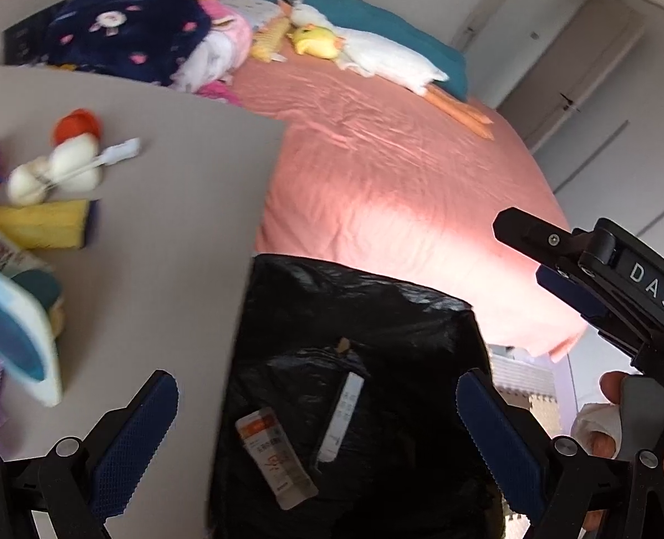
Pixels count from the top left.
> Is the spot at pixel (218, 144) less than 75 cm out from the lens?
Yes.
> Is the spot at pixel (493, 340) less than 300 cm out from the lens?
Yes.
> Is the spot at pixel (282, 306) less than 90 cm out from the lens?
Yes.
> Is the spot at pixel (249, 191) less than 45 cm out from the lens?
Yes.
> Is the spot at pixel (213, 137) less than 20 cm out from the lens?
No.
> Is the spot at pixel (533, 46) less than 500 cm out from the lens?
Yes.
